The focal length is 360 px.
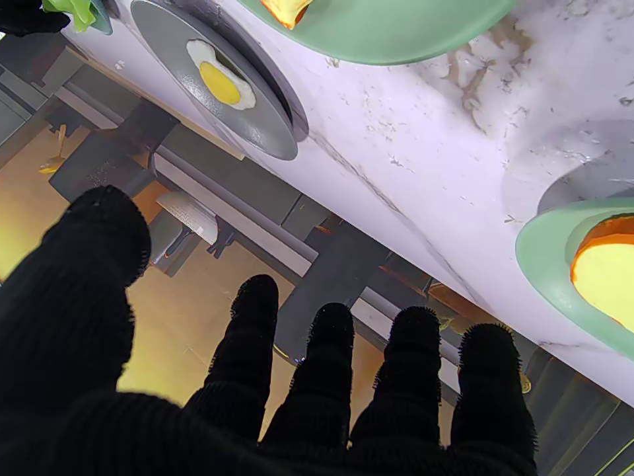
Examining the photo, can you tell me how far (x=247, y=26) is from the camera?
9.66 inches

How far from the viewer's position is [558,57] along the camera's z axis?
0.122 m

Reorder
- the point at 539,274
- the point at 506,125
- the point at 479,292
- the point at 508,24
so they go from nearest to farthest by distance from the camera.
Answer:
1. the point at 508,24
2. the point at 506,125
3. the point at 539,274
4. the point at 479,292

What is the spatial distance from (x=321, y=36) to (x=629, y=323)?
0.215 m

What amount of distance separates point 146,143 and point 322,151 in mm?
525

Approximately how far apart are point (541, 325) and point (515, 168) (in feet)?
0.793

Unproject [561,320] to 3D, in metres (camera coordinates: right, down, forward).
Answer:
(0.209, 0.070, 0.311)

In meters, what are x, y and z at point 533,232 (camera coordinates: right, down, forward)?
(0.106, -0.003, 0.181)

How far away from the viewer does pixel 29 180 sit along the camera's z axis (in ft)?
2.496

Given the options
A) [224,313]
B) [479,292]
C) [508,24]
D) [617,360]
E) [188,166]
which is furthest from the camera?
[188,166]

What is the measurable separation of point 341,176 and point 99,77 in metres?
0.763

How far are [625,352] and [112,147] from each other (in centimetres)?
85.1

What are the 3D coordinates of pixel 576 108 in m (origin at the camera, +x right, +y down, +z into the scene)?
(0.094, -0.047, 0.134)

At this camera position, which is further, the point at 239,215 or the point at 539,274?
the point at 239,215

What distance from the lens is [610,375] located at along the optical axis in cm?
34.4

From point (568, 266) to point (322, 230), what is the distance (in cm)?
40.0

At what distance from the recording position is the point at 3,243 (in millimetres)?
721

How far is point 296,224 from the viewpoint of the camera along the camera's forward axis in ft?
1.943

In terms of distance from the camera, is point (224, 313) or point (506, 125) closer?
point (506, 125)

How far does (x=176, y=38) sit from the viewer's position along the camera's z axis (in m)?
0.313

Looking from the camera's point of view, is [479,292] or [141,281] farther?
[141,281]

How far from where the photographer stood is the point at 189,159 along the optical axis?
2.272 feet

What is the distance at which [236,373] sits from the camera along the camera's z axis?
112mm
